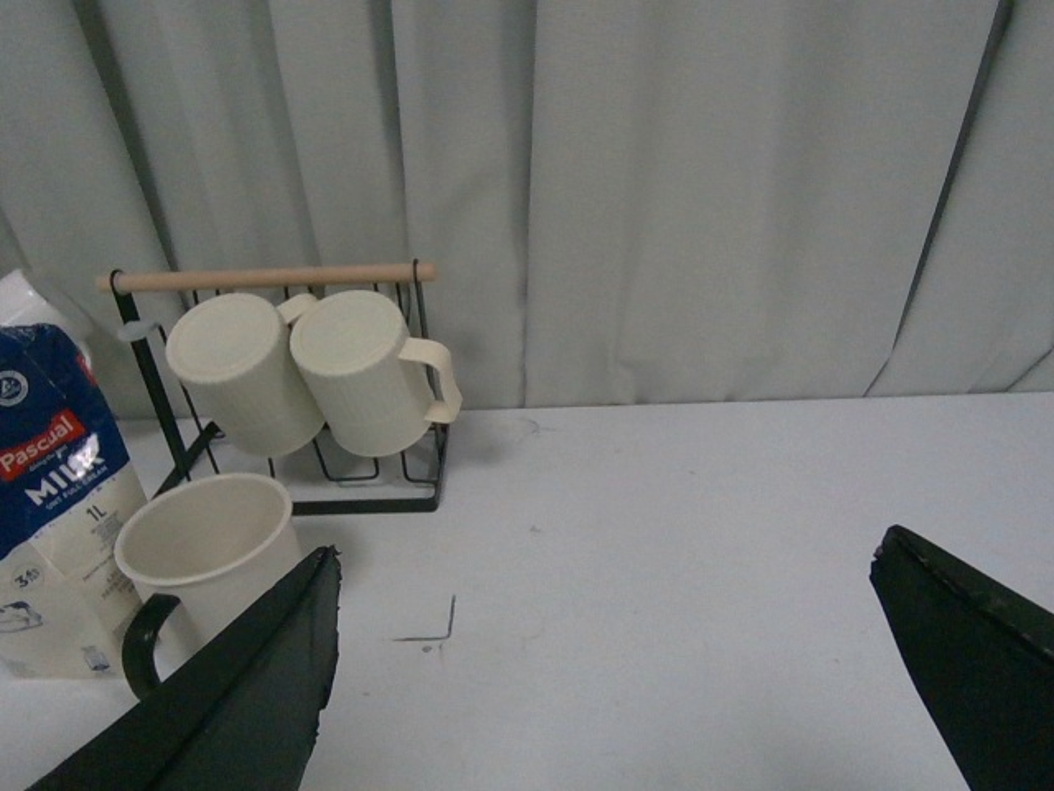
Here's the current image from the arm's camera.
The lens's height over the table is 13.2 inches.
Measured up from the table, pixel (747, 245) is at 6.6 inches.
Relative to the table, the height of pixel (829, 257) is 6.1 inches.
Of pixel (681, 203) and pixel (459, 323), pixel (459, 323) is lower.
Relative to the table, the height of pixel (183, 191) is 8.7 inches.
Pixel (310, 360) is 5.8 inches above the table.
